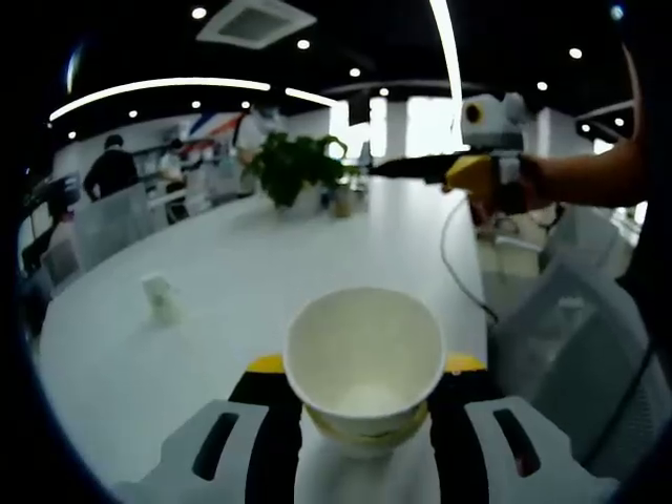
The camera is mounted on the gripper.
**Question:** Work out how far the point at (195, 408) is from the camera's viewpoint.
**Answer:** 14.6 cm

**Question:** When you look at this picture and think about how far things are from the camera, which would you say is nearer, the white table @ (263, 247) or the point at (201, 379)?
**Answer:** the point at (201, 379)

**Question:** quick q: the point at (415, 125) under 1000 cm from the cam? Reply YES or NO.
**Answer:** YES

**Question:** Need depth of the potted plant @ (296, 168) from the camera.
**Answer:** 61.9 cm

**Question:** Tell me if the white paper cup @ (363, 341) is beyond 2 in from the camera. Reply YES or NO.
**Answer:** YES

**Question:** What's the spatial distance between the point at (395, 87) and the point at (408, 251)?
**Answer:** 557.8 cm

